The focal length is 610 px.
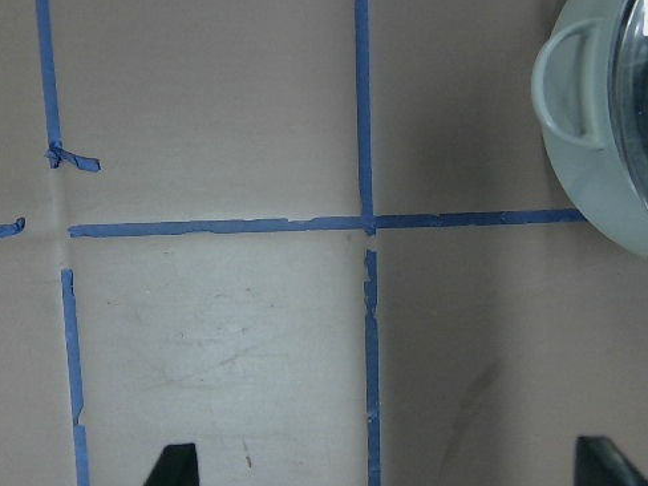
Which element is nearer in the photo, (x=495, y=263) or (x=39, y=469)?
(x=495, y=263)

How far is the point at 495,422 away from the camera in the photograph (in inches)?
19.44

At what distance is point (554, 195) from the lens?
1.529 ft

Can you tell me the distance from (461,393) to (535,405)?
6.0 centimetres

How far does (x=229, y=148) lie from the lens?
1.546 feet

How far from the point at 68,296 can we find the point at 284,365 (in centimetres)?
18.0

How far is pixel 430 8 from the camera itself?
45.0 centimetres

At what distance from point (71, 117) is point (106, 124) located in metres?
0.028

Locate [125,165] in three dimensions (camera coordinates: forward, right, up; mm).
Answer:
(476, -153, 60)

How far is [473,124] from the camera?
461 millimetres

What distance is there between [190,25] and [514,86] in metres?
0.247

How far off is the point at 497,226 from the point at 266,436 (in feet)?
0.820

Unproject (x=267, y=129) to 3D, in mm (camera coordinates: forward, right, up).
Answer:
(468, -43, 87)

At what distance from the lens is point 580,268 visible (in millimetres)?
474

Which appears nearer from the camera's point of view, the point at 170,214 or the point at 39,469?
the point at 170,214

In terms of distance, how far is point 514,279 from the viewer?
47.7 centimetres

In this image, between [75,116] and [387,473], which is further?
[387,473]

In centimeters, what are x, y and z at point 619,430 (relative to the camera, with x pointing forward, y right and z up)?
(49.1, 23.7, -15.1)

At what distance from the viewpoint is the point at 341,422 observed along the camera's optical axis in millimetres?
499

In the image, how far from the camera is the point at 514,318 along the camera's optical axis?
481 mm

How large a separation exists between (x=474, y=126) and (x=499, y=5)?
0.090 metres
